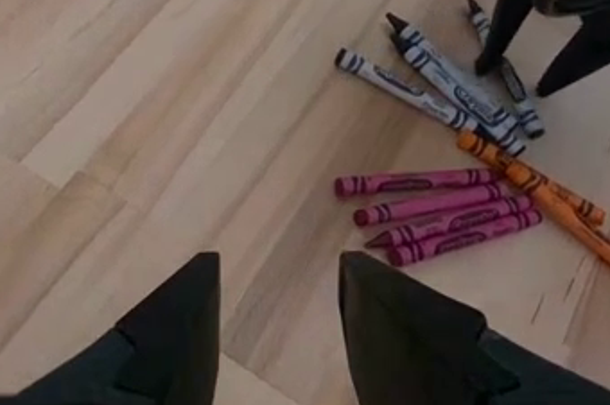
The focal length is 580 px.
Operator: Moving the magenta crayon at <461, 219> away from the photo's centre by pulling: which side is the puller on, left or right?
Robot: right
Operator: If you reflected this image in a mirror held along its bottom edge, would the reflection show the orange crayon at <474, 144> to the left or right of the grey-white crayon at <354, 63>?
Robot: right
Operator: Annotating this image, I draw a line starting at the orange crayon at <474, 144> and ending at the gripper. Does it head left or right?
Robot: left
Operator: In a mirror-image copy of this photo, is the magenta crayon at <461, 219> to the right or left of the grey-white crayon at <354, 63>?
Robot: left
